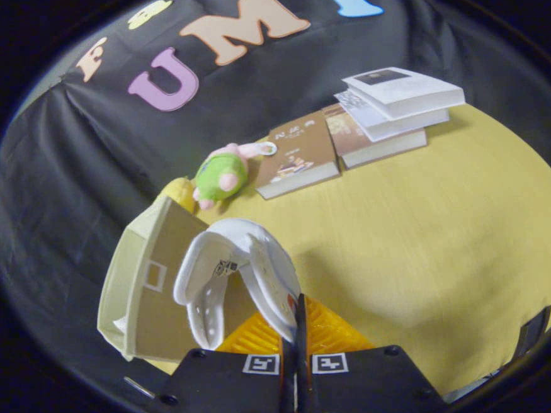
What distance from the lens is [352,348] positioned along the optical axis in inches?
2.72

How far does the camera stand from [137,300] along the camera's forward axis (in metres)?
0.17

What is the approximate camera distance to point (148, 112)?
716mm

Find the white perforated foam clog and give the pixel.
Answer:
[241,269]

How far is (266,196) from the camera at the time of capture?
0.42 m

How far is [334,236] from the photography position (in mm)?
287

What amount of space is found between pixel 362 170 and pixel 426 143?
0.14 m

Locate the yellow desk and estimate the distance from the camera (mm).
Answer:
[424,237], 207 mm

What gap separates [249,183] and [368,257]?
1.170 ft

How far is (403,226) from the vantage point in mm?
234

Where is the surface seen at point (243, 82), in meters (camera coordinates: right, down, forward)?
(-0.135, -0.540, 0.648)

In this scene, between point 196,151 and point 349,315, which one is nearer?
point 349,315

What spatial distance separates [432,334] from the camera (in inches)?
4.98

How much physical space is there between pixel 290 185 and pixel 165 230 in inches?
9.43

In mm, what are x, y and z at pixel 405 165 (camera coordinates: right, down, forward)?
(217, -85, 294)

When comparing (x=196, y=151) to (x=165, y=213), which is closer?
(x=165, y=213)

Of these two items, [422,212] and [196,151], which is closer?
[422,212]

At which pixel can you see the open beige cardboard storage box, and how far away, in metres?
(140, 293), 0.180 metres

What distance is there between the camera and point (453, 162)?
0.787 feet

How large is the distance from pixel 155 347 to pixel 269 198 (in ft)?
1.19
